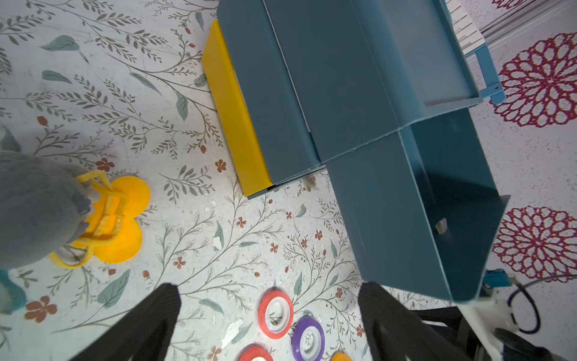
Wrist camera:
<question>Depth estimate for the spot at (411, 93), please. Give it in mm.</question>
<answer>About 109 mm.</answer>
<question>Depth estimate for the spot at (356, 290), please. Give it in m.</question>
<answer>About 0.356 m.</answer>
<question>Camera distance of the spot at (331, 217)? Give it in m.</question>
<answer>About 0.364 m.</answer>
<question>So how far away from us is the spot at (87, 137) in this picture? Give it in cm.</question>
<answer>About 21.1 cm.</answer>
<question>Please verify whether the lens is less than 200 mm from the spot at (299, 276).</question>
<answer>No.</answer>
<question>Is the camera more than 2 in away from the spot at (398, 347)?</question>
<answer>Yes.</answer>
